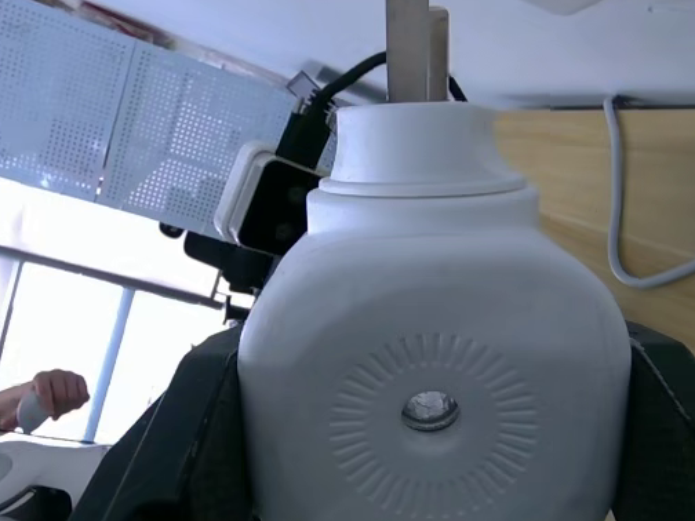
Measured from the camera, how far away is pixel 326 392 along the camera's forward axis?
75 millimetres

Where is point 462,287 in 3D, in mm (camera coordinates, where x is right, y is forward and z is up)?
(15, 71, -4)

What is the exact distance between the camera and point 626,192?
423 millimetres

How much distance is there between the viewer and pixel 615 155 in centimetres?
43.8

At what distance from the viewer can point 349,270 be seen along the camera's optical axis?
0.238ft

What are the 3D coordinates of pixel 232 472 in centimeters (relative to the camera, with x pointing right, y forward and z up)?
(-1.6, 7.5, -3.0)

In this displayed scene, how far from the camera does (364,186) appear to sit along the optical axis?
0.261 feet

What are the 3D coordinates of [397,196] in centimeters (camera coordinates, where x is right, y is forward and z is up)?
(0.7, 7.7, 0.9)

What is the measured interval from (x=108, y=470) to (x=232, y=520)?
2.0cm

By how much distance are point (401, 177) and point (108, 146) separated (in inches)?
54.78

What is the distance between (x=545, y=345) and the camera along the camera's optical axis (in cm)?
7.1

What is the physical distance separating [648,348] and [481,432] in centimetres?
2.8

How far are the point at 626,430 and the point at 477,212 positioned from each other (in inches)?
1.59

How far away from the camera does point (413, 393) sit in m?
0.076

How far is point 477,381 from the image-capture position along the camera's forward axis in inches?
2.93

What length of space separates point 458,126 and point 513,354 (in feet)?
0.110

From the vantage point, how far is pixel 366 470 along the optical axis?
0.079 metres
